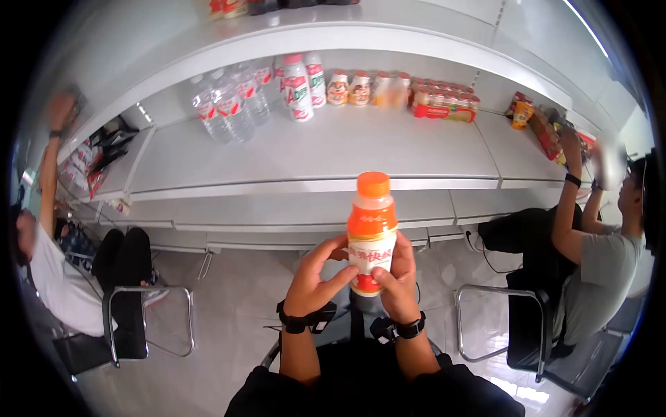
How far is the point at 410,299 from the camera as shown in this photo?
0.302 m

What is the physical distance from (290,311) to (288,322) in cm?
1.8

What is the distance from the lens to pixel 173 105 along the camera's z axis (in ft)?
1.882

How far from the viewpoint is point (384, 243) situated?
26.8 centimetres

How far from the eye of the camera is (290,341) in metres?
0.316

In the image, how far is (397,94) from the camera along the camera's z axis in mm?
540

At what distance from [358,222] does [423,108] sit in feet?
1.513

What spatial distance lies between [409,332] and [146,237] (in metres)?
1.236

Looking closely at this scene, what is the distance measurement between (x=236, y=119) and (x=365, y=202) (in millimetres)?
425

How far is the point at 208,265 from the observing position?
3.767ft

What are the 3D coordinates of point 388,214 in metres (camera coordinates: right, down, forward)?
(0.065, 0.015, 0.264)

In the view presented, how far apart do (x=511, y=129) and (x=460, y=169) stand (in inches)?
14.48

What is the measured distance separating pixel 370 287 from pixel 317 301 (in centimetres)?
8.4

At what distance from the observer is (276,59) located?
17.65 inches

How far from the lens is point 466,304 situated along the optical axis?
3.741ft

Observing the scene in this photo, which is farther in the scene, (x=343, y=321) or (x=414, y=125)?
(x=414, y=125)

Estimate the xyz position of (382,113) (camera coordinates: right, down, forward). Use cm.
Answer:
(13.0, -25.4, 56.7)

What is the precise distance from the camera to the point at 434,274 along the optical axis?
3.572 feet

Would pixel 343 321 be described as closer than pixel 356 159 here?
Yes

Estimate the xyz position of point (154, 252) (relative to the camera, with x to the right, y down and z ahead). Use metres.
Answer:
(-1.034, 0.286, 0.847)
